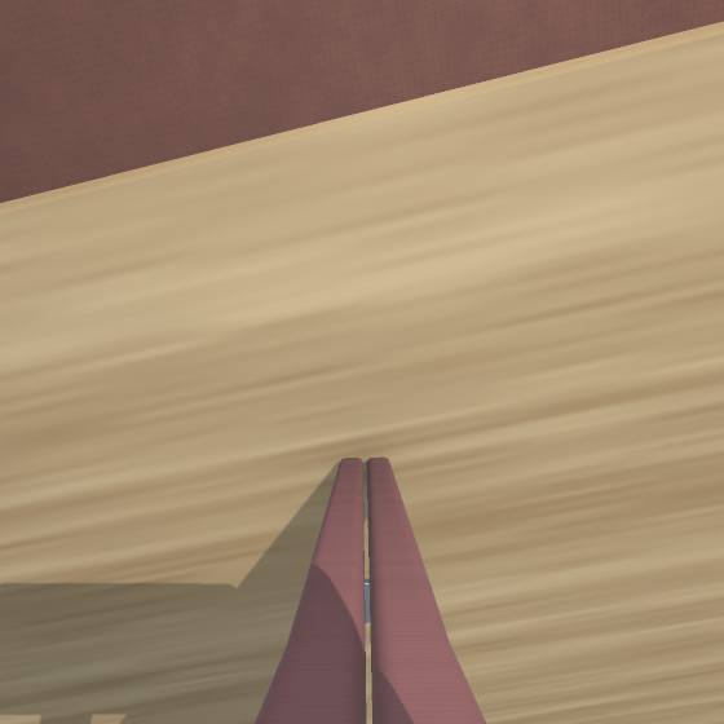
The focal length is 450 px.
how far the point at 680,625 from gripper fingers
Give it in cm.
12.3 cm
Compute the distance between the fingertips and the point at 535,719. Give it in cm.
13.4 cm
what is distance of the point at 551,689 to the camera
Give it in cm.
16.2 cm
